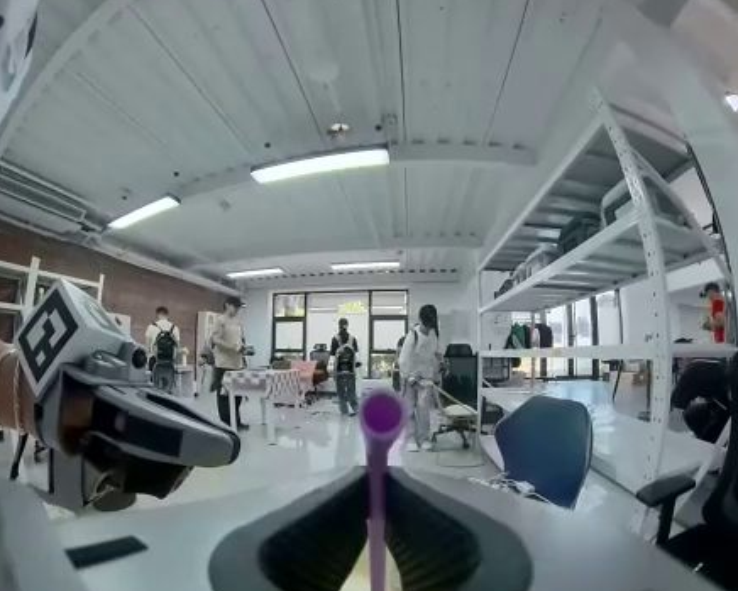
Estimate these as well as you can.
I want to know how far pixel (x=259, y=334) is from the camera. I need it in feet.

about 15.6ft

What's the range from the camera to pixel (x=275, y=380) in feet?

about 8.7ft

Please tell me the depth of pixel (x=571, y=427) as seen from the camera. I need it in feet.

about 2.3ft

Find out if pixel (x=236, y=273) is farther than 7ft from the camera

yes

From where the camera sits, does pixel (x=554, y=254) lie nearer than pixel (x=525, y=275)?

yes

is the camera less than 22ft away from pixel (x=322, y=192)

yes

